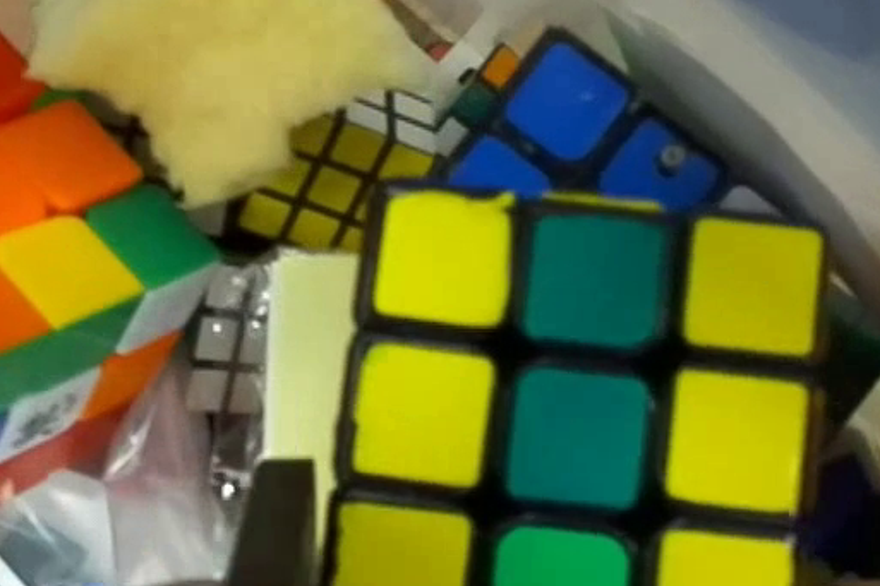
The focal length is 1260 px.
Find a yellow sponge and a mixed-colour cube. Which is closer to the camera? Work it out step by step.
Yellow sponge: pixel (215, 17), depth ~ 18.2 cm
Mixed-colour cube: pixel (580, 403), depth ~ 14.4 cm
Compare the depths: 14.4 < 18.2
Answer: mixed-colour cube
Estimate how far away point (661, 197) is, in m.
0.197
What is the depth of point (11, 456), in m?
0.206
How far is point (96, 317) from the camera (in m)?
0.188
